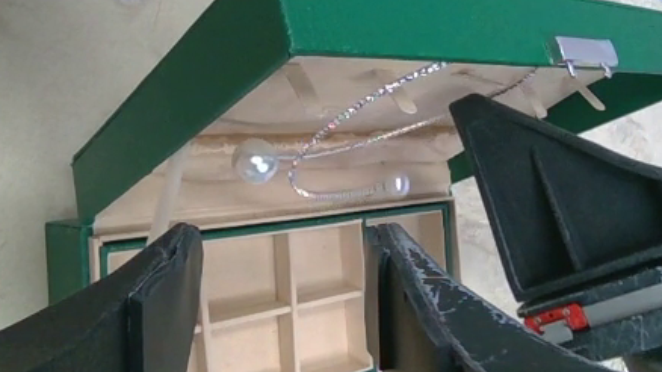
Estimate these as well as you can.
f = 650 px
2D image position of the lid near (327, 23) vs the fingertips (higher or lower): higher
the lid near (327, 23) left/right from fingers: right: 8 millimetres
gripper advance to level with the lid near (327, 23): 39 millimetres
